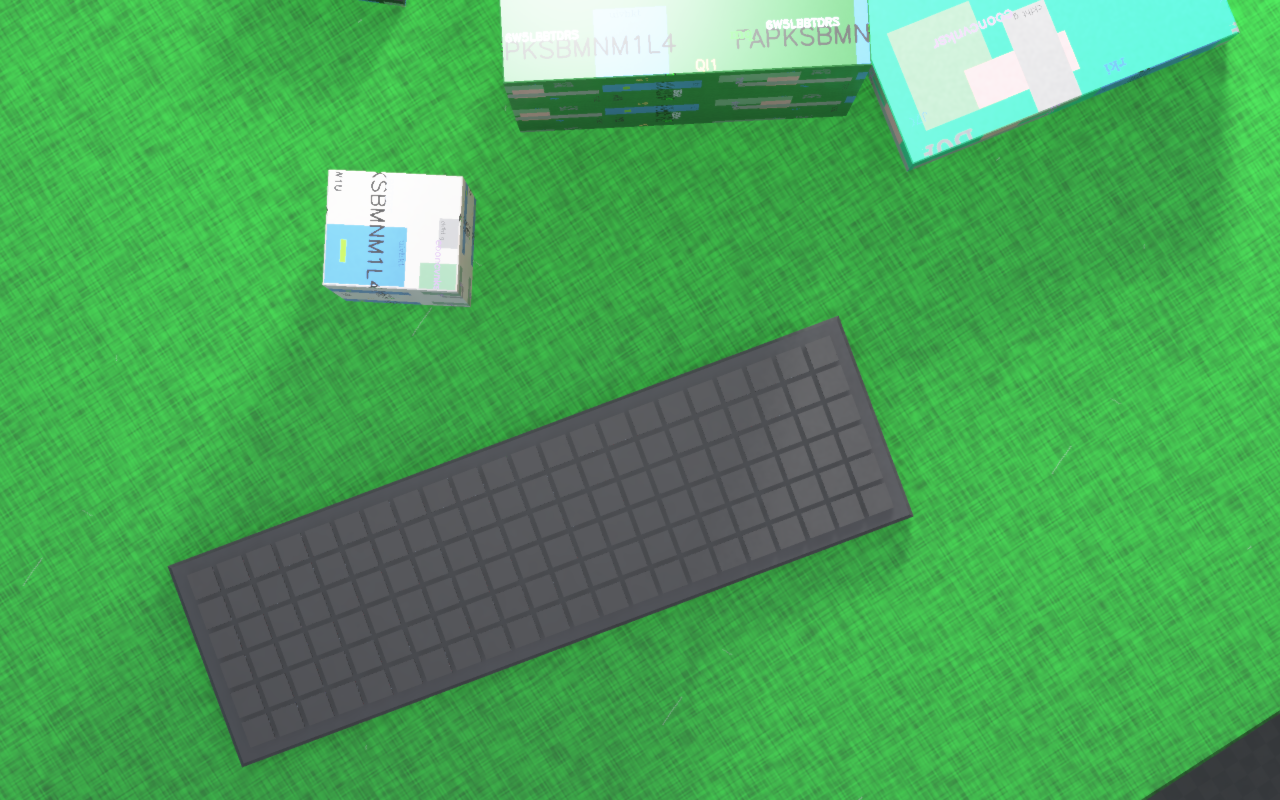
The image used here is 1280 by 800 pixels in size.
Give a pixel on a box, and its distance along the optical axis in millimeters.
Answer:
(399,238), 2470 millimeters

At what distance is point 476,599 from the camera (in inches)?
104.07

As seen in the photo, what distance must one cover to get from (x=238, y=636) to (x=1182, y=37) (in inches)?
26.44

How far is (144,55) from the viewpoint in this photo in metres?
2.666

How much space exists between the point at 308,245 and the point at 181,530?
190 mm

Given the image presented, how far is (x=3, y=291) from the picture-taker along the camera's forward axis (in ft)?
8.736

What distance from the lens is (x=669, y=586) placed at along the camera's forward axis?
8.663 feet

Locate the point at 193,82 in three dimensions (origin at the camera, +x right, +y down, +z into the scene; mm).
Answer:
(-272, -194, 2666)

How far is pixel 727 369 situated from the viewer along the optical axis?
2646mm

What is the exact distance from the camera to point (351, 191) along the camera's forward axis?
247.1 cm

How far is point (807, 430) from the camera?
8.669ft

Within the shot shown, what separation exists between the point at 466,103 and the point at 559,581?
0.975 ft

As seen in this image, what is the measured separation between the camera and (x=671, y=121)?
2640mm

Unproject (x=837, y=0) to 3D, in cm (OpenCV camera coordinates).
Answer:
(10.6, -21.5, 235.4)

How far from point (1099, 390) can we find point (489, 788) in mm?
443
